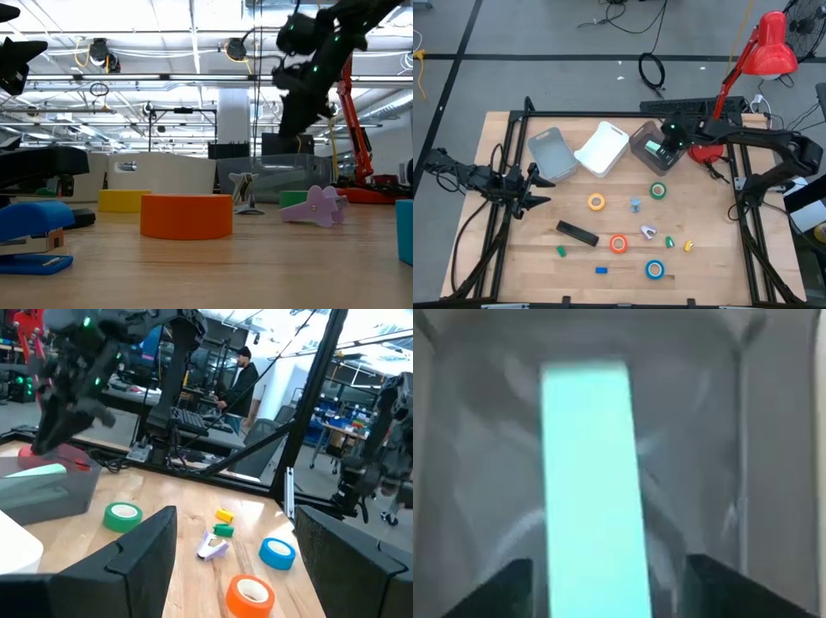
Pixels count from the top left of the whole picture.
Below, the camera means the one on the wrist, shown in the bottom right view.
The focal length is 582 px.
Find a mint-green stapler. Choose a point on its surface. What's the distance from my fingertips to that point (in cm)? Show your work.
Where the fingertips would meet: pixel (606, 579), depth ≈ 10.9 cm
Mint-green stapler: pixel (598, 540), depth ≈ 16.5 cm
Forward = object depth - fingertip depth = 16.5 - 10.9 = 5.6 cm
Right of the fingertips ≈ 0.3 cm
Down from the fingertips ≈ -0.2 cm
Distance = √(forward² + right² + down²) = √(5.6² + 0.3² + (-0.2)²) = 5.6 cm
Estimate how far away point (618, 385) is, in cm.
18.6
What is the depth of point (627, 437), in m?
0.18
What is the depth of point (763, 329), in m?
0.21
